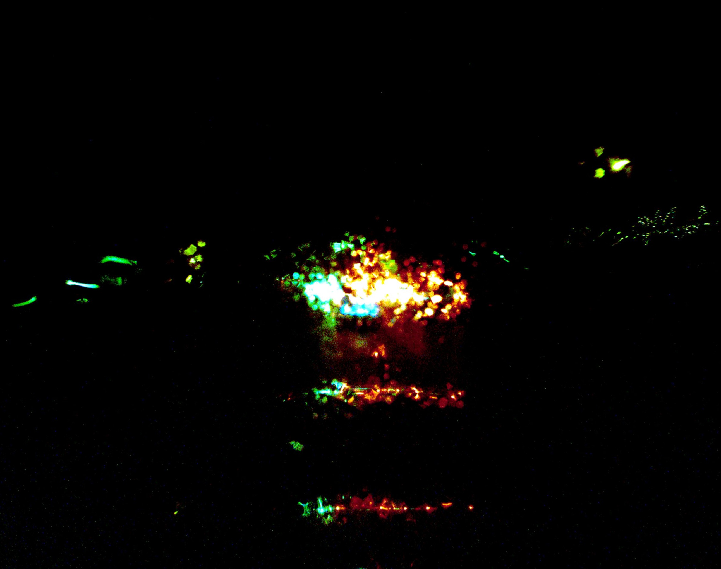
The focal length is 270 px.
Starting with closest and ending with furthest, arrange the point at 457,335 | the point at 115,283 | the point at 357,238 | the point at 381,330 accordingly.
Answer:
the point at 457,335 < the point at 381,330 < the point at 357,238 < the point at 115,283

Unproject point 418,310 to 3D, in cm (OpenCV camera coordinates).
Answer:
(233, 102, 1078)

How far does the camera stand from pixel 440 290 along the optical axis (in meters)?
10.7

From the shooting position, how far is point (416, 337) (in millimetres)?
7415

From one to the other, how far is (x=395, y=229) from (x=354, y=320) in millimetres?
46991

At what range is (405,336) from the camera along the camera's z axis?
25.2 feet

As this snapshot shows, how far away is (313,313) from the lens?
14170mm

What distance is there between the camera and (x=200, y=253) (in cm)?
2862

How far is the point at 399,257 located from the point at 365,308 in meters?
46.6

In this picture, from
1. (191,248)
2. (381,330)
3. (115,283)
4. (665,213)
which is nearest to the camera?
(381,330)

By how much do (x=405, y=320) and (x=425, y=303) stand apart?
1035 mm

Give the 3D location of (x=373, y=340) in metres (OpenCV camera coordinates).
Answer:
(0.48, 1.97, 9.57)

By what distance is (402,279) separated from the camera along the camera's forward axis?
5522 cm

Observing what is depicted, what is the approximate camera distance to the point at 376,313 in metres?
9.70

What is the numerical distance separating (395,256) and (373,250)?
4.72m

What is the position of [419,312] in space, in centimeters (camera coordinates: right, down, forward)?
(240, 112, 1076)

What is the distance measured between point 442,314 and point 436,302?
1.72 ft

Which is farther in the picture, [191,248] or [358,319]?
[191,248]

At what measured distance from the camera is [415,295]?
1082cm

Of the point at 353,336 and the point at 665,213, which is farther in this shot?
the point at 665,213

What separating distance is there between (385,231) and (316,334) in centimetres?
4852

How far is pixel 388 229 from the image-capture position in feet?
179
